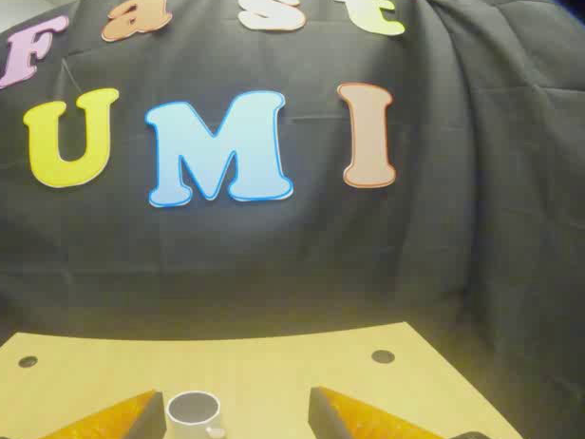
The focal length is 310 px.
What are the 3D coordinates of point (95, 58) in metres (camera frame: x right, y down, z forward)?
(-0.502, -0.571, 0.660)

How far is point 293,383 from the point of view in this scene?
1.635 ft

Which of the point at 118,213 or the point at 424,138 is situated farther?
the point at 424,138

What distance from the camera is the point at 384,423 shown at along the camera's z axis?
9.5cm

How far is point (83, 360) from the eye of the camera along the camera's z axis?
0.507m

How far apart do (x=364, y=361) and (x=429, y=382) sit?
0.153 meters

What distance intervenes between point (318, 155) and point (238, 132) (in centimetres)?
18.8

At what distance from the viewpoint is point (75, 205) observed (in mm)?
671

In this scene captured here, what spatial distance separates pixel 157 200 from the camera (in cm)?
68.2

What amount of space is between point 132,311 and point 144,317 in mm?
39

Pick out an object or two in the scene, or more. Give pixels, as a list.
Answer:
- cup (195,421)

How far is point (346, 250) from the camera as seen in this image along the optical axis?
0.760 meters

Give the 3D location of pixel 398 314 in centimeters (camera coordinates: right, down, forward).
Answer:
(31.2, 28.3, 82.3)

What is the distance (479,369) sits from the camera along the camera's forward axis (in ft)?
2.206

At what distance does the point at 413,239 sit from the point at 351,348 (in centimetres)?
36.1

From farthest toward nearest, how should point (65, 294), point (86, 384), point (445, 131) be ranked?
1. point (445, 131)
2. point (65, 294)
3. point (86, 384)

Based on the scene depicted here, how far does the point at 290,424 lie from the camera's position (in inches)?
14.99
